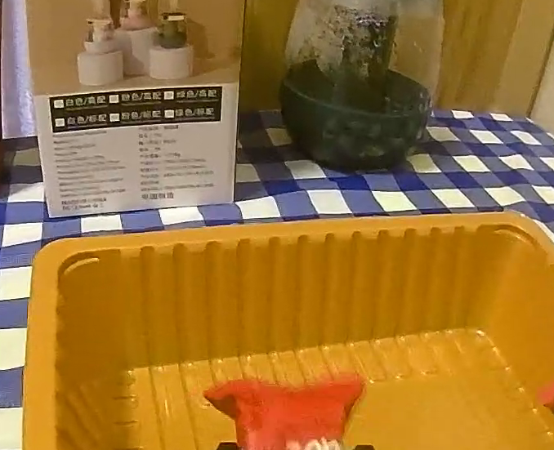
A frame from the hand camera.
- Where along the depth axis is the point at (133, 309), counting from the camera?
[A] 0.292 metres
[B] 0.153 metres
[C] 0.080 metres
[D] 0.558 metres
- [A] 0.292 metres
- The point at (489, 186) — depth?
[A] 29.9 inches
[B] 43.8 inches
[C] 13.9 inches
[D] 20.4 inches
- [D] 20.4 inches
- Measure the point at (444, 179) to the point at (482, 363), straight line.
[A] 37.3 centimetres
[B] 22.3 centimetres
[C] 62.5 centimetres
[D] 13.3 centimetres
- [B] 22.3 centimetres
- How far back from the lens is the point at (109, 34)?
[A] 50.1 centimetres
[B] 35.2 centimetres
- [B] 35.2 centimetres
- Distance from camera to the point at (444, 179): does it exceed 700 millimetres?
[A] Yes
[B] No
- [B] No
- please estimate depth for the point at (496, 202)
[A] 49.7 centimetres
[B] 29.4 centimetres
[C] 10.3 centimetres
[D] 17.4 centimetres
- [A] 49.7 centimetres
